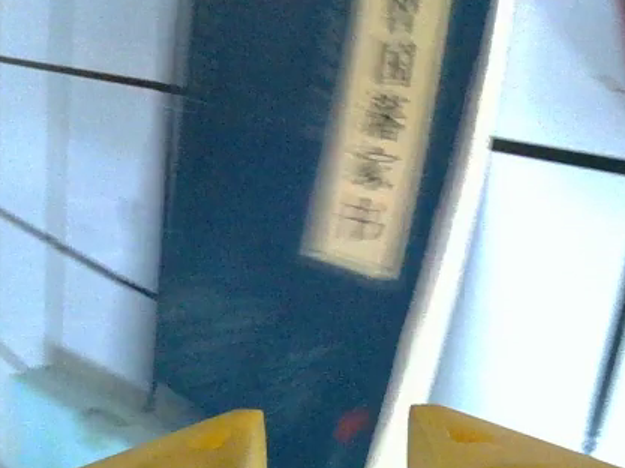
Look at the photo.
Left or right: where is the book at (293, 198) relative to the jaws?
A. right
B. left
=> B
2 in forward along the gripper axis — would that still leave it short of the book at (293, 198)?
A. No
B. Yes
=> B
